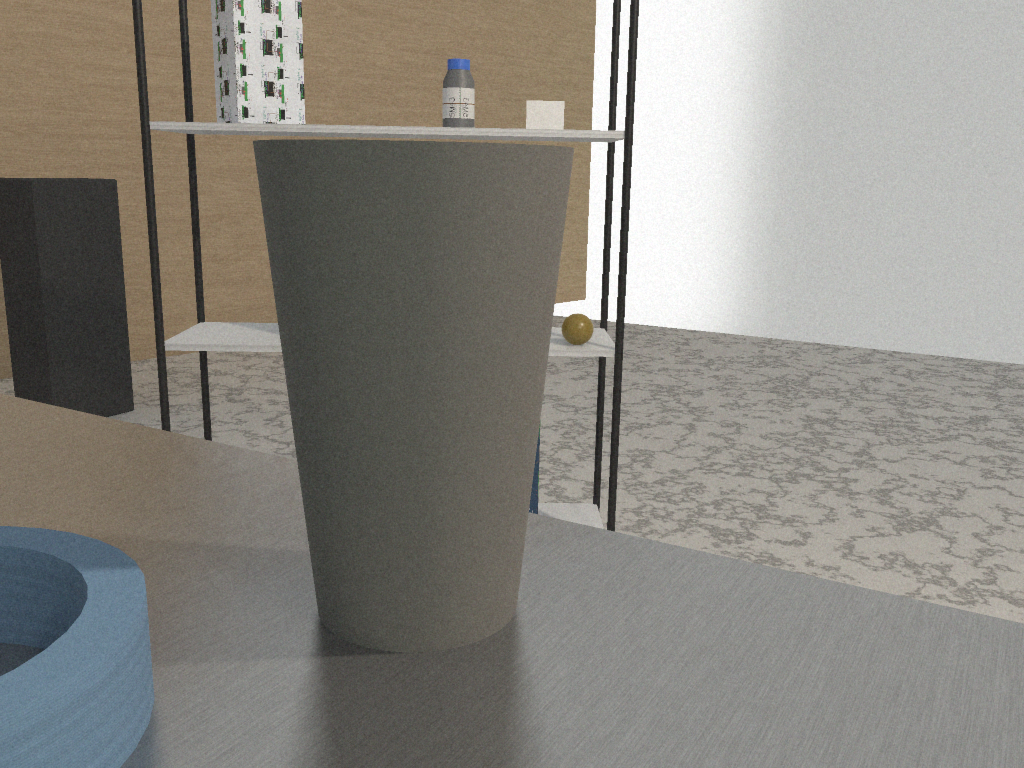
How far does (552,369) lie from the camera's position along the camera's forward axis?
3786 mm

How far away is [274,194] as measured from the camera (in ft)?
0.63

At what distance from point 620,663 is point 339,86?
14.433 feet

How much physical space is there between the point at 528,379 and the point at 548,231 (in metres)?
0.03

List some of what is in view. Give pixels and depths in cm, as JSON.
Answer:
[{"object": "cup", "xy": [414, 370], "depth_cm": 18.9}]

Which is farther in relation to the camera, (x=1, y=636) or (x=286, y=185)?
(x=1, y=636)

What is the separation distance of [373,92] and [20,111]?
1.61 meters

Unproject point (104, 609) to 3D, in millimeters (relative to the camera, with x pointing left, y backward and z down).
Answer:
(78, -177, 43)

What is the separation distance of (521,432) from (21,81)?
374.3 centimetres

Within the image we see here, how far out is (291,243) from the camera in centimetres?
19.0

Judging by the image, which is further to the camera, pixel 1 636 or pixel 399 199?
pixel 1 636

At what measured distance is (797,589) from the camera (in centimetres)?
24.7

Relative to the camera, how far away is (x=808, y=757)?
0.18 metres

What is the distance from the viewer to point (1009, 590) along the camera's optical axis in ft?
6.02

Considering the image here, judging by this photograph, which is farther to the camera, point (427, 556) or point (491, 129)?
point (491, 129)

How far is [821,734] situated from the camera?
0.18 metres

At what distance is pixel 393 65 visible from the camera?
4.48 metres

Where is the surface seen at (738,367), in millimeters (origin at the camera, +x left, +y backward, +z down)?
(-954, -3894, -69)
